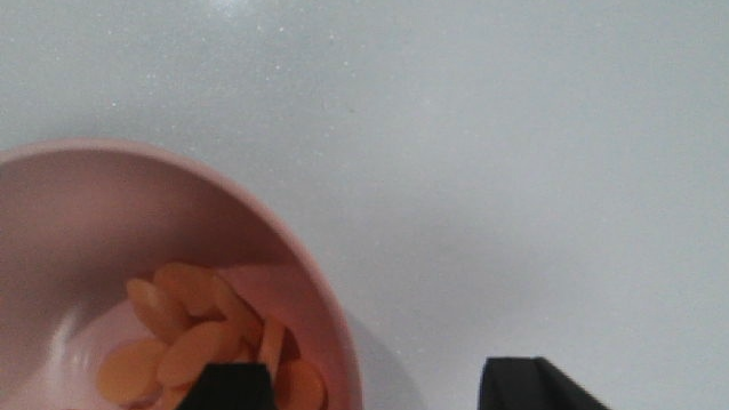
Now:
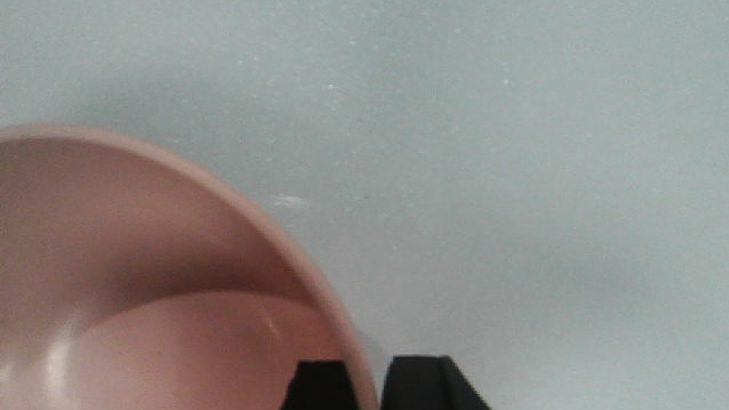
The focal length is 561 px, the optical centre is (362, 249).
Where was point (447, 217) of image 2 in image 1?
[424, 115]
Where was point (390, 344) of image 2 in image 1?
[395, 239]
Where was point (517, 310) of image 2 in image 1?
[501, 185]
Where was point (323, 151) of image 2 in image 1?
[301, 75]
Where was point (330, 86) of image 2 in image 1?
[296, 16]
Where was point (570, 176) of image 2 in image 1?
[525, 59]
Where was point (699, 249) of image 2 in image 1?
[645, 102]
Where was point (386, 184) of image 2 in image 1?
[365, 95]
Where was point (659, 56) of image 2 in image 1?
out of view
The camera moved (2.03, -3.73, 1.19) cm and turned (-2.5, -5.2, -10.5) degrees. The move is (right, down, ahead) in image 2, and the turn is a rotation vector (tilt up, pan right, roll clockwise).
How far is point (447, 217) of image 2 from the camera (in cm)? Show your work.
Same point in image 1: (424, 115)
Lens distortion: small
With the camera's turn undone = (424, 115) rotated by (2.5, 5.2, 10.5) degrees = (503, 105)
Shift in y = 105 - 217 = -112 px
Pixels from centre = 105 - 249 = -144 px
Depth = (focal length * move down - pixels from centre * move ahead) / shift = (561 * (-3.73) - (-144) * 1.19) / (-112) = (-2092.53 - (-171.36)) / (-112) = -1921.17 / (-112) = 17.2 cm
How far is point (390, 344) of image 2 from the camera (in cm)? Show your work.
Same point in image 1: (395, 239)
Lens distortion: small
With the camera's turn undone = (395, 239) rotated by (2.5, 5.2, 10.5) degrees = (450, 225)
Shift in y = 225 - 344 = -119 px
Pixels from centre = 225 - 249 = -24 px
Depth = (focal length * move down - pixels from centre * move ahead) / shift = (561 * (-3.73) - (-24) * 1.19) / (-119) = (-2092.53 - (-28.56)) / (-119) = -2063.97 / (-119) = 17.3 cm
